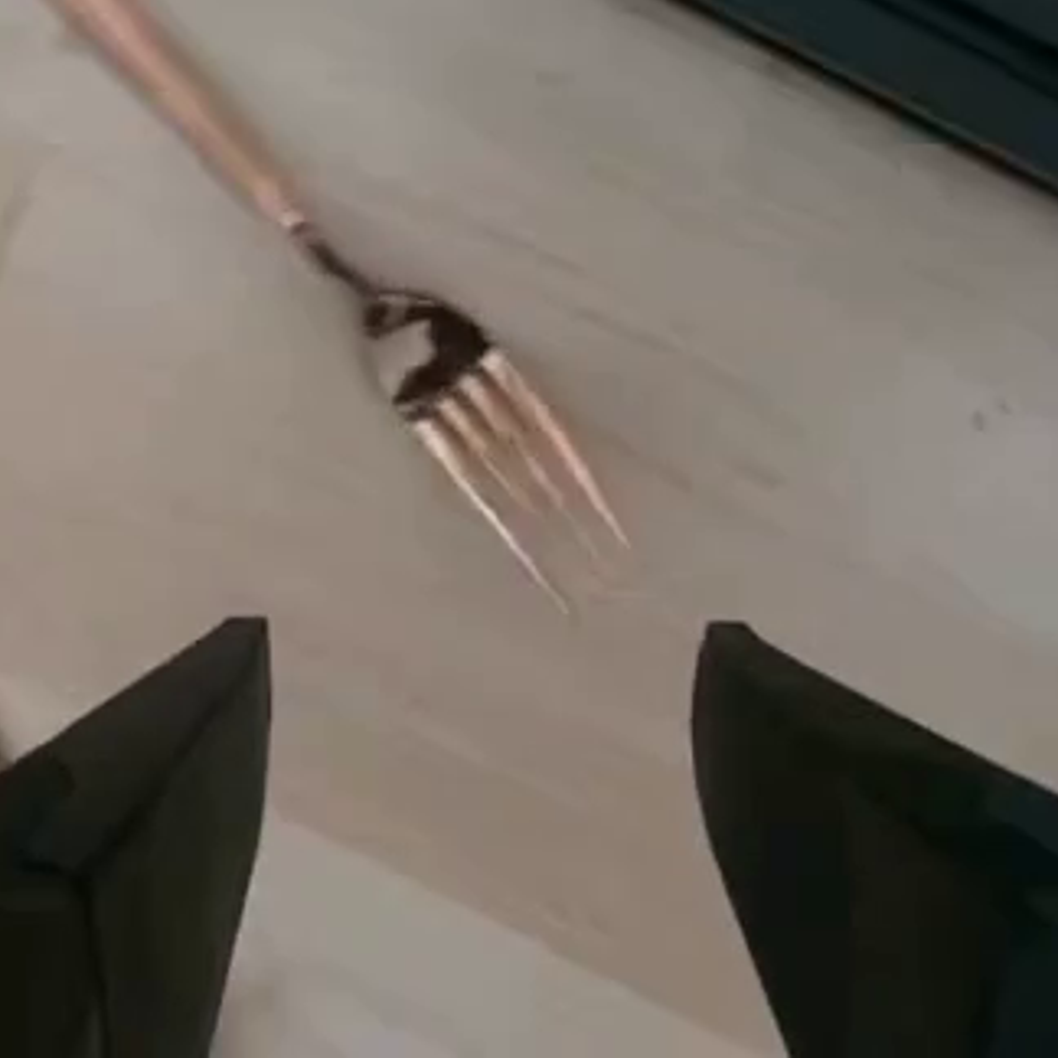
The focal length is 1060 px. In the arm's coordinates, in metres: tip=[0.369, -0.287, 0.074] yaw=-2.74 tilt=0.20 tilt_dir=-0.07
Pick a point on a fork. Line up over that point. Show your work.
Fork: at (478, 416)
Spot straight below the gripper: (523, 468)
Error right in the image ~ -0.007 m
Error up in the image ~ 0.009 m
Image right, in the arm's axes = (cos(yaw), sin(yaw)) = (cos(-2.74), sin(-2.74)) = (-0.920, -0.391)
Image up, in the arm's axes = (-sin(yaw), cos(yaw)) = (0.391, -0.920)
Move = error right * image right + error up * image up = -0.007 * (-0.920, -0.391) + 0.009 * (0.391, -0.920) = (0.010, -0.006) m
New position = tip + move = (0.369, -0.287) + (0.010, -0.006) = (0.379, -0.293) m
Length of the move = sqrt(0.010**2 + (-0.006)**2) = 0.012 m
Lined up to begin with (within 0.02 m)? 0.012 < 0.02, so yes
